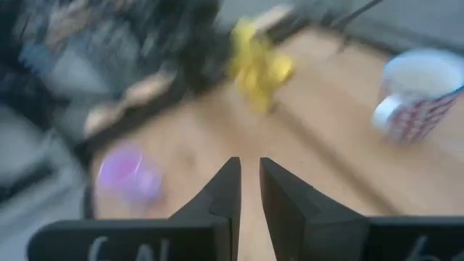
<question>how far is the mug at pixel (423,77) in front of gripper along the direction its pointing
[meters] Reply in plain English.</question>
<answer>The gripper's remaining advance to be level with the mug at pixel (423,77) is 0.206 m.</answer>
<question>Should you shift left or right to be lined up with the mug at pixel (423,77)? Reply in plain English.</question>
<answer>To line up with the mug at pixel (423,77), the gripper must shift right.</answer>
